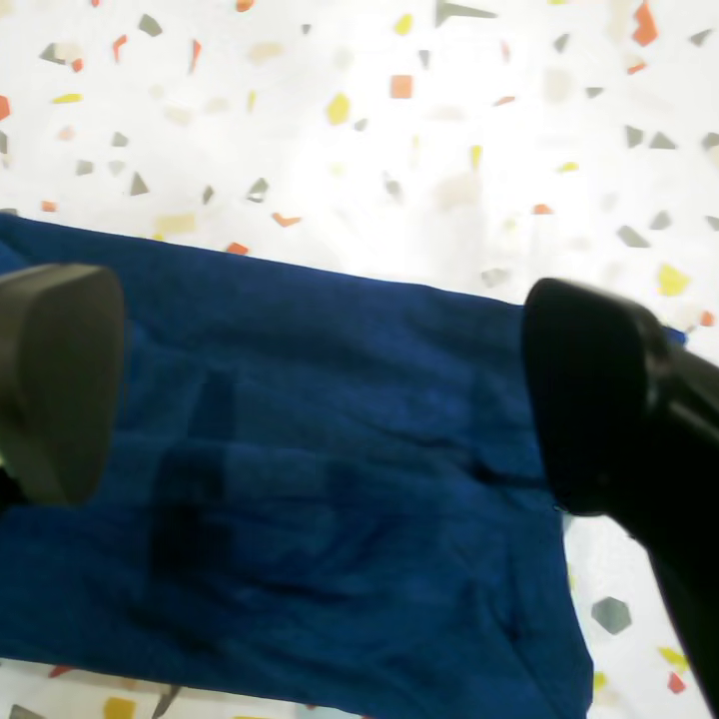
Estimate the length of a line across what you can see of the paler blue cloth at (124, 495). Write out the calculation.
Actual span ≈ 18.0 cm
Edges: (96, 669), (166, 245)
Span in pixels = √((166 − 96)² + (669 − 245)²) = 430 px
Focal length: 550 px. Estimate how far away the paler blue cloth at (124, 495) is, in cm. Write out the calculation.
Depth = focal length × actual span / span in pixels = 550 × 18.0 / 430 = 23.0 cm
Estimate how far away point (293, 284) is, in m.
0.218
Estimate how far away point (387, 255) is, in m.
0.215
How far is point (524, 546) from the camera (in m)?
0.211
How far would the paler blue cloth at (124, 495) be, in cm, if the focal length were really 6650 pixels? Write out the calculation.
Depth = focal length × actual span / span in pixels = 6650 × 18.0 / 430 = 278.4 cm
